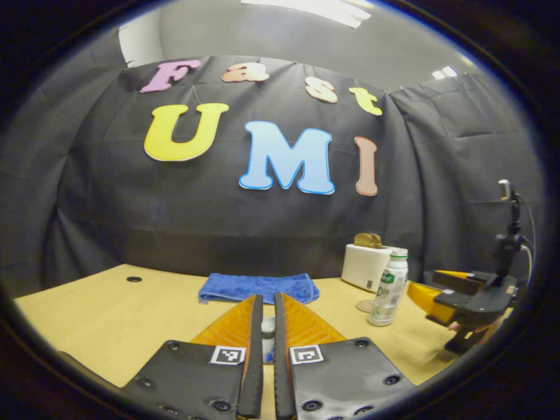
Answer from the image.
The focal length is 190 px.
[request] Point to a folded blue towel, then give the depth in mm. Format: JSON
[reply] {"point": [258, 287], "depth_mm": 555}
